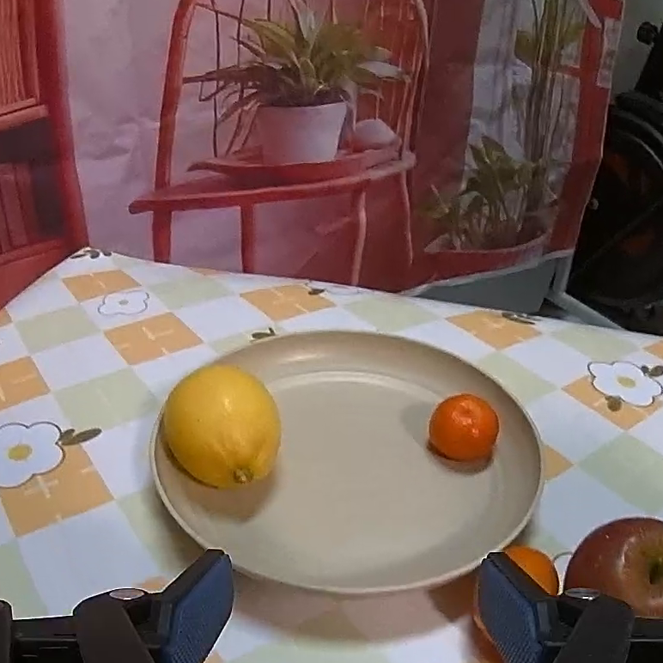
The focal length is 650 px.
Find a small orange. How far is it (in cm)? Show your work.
Pixel: (462, 431)
Endpoints: (429, 421), (498, 433)
Apparent size = √((498 - 429)² + (433 - 421)²) = 70 px
Physical size ≈ 3.7 cm
Distance = focal length × physical size / apparent size = 650 × 3.7 / 70 = 34.4 cm
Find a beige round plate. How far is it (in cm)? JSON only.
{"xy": [357, 508], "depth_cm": 31.5}
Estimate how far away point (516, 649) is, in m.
0.111
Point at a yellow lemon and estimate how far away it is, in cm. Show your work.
Pixel: (219, 427)
Endpoints: (221, 364), (221, 487)
Apparent size = 487 - 364 = 123 px
Physical size ≈ 6.0 cm
Distance = focal length × physical size / apparent size = 650 × 6.0 / 123 = 31.7 cm
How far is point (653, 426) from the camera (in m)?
0.390
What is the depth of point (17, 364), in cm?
40.1
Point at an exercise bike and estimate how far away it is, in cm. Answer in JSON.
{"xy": [653, 237], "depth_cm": 127.2}
